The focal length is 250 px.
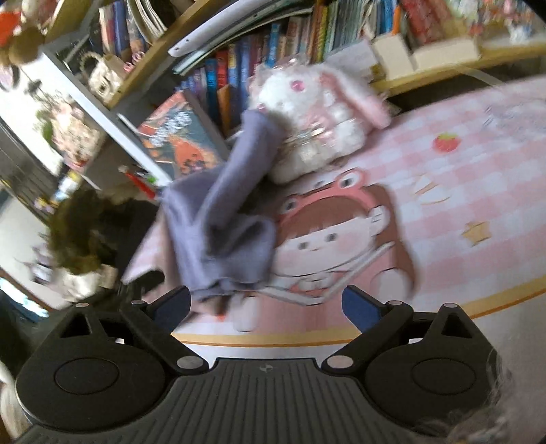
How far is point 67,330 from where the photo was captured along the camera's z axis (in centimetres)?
6.1

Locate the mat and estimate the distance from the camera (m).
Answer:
(461, 171), 0.211 m

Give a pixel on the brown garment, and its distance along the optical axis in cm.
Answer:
[80,227], 63.4 cm

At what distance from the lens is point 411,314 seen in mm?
76

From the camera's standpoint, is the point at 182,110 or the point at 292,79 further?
the point at 182,110

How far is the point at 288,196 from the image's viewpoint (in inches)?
15.02

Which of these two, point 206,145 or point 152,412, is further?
point 206,145

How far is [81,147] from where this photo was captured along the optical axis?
0.55 meters

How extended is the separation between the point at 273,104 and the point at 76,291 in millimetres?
884

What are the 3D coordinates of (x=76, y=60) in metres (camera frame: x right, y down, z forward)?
(-0.442, -0.393, 0.378)

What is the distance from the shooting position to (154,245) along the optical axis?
629 millimetres

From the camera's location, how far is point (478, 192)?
0.606ft

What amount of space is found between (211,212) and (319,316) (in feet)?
0.58

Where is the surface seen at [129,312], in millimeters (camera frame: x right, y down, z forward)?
(-48, 30, 79)

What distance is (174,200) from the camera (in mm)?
364

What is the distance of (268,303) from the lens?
27.7 centimetres

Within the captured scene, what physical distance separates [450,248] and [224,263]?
0.812ft

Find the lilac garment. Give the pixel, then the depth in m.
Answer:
(225, 222), 0.325 m

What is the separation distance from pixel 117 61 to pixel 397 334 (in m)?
0.63

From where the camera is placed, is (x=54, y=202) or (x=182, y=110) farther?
(x=54, y=202)
